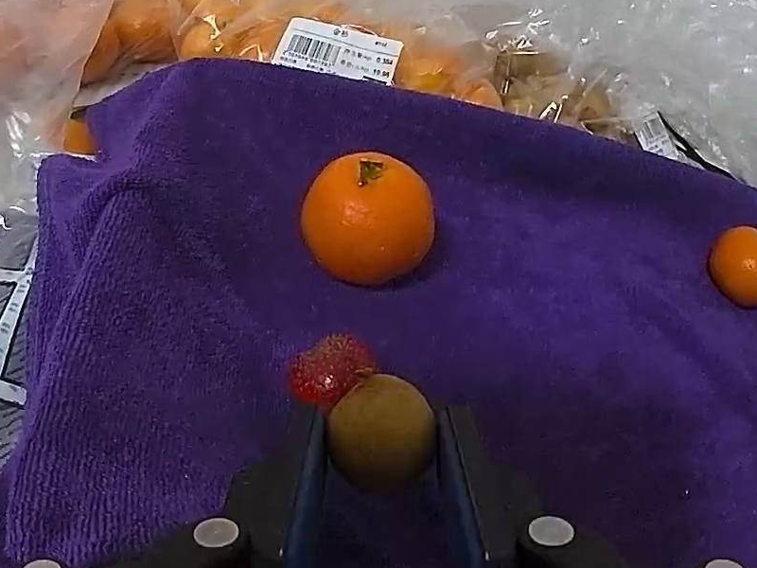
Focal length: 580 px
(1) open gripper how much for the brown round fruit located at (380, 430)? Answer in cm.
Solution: It measures about 2.3 cm.
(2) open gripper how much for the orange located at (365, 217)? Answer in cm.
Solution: It measures about 4.1 cm.
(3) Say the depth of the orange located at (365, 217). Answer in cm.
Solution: That's 17.0 cm.
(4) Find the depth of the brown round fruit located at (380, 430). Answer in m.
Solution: The camera is 0.113 m from the brown round fruit located at (380, 430).
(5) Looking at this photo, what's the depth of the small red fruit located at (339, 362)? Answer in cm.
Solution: 14.2 cm or so.
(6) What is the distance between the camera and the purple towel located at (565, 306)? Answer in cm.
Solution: The camera is 20.9 cm from the purple towel located at (565, 306).
